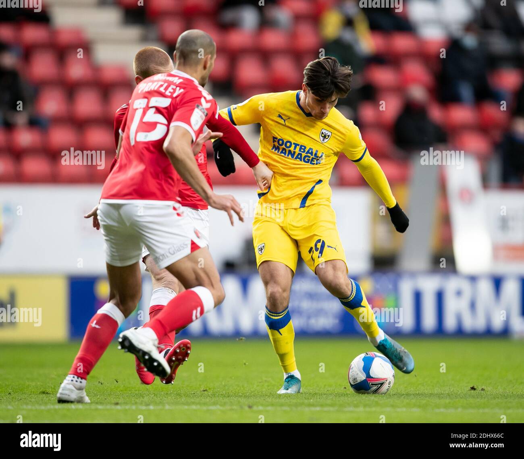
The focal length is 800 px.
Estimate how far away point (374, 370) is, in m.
5.828
